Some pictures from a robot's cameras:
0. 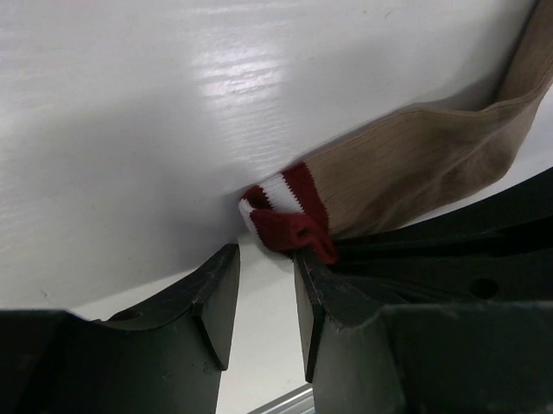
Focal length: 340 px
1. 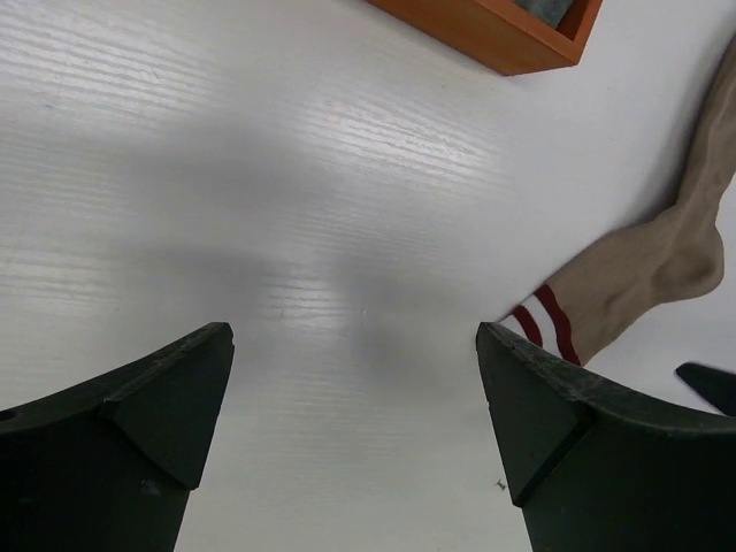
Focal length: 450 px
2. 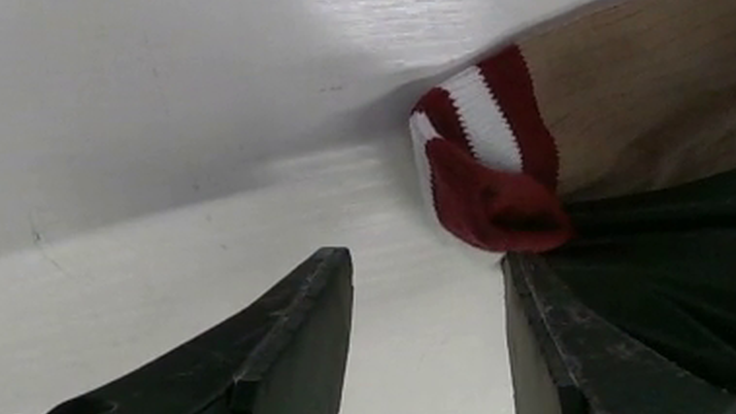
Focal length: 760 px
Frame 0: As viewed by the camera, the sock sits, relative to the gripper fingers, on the right.
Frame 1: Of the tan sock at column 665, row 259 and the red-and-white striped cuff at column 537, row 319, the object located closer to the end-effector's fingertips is the red-and-white striped cuff.
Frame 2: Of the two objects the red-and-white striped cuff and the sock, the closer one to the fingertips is the red-and-white striped cuff.
